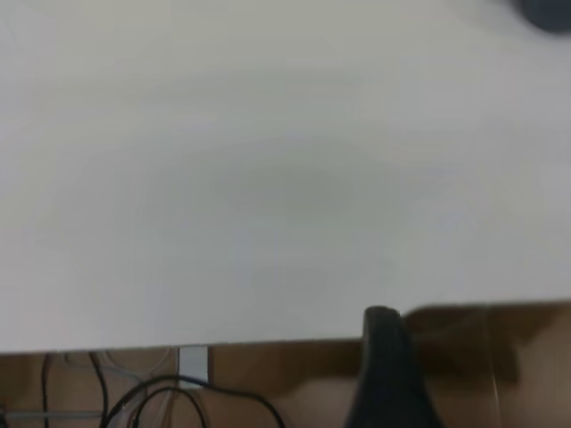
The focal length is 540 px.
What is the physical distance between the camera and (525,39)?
0.53m

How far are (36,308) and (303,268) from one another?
22.3cm

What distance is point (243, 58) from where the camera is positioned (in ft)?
1.73

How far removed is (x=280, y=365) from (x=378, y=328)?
1102 millimetres

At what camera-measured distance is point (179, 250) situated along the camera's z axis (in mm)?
469

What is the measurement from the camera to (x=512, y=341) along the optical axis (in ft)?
3.80

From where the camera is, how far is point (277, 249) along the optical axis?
1.539 feet

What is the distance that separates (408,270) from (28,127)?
365 mm

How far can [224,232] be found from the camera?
47.4cm

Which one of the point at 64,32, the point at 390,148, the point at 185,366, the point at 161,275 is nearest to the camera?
the point at 161,275

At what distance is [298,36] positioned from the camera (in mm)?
535

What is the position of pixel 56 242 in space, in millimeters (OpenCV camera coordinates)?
(-201, 19, 471)

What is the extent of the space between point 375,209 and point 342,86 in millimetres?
127

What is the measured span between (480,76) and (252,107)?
218 mm

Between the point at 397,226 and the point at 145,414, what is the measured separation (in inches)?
34.90

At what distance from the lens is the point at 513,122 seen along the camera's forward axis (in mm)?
506

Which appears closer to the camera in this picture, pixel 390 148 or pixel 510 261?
pixel 510 261

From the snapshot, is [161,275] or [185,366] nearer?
[161,275]

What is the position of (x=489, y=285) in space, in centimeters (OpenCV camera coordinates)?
(16.5, 5.5, 46.0)

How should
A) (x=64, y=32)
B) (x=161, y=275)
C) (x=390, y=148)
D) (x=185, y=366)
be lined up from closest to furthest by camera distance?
(x=161, y=275) < (x=390, y=148) < (x=64, y=32) < (x=185, y=366)

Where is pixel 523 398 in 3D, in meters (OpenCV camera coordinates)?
(0.471, 0.362, 1.123)

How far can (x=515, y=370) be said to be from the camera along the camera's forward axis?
1140 millimetres

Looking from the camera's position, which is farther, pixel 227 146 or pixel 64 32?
pixel 64 32
